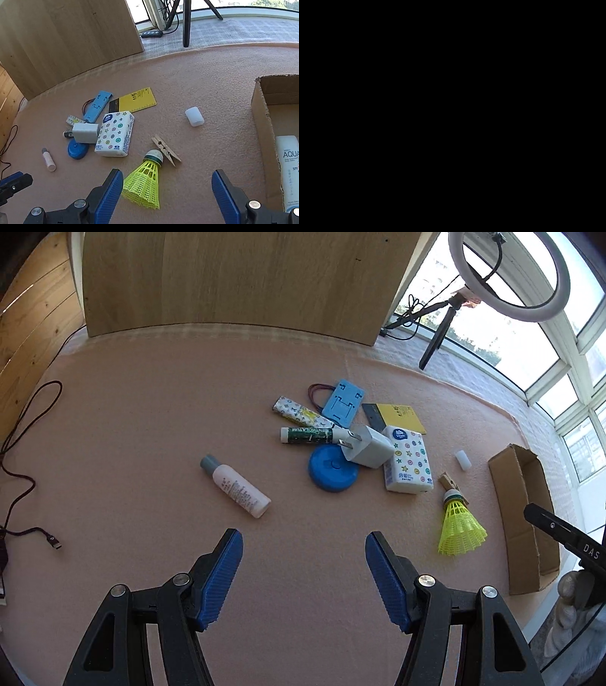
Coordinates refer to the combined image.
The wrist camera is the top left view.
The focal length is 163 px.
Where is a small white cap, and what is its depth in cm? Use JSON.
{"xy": [194, 117], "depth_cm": 24.5}
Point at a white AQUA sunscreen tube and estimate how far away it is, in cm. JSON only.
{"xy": [293, 173], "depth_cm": 14.8}
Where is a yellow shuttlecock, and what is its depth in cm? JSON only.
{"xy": [145, 181], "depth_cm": 18.7}
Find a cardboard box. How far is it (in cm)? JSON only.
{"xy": [260, 115], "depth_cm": 19.0}
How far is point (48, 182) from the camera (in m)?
0.271
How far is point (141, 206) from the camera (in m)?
0.211
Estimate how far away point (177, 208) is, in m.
0.198
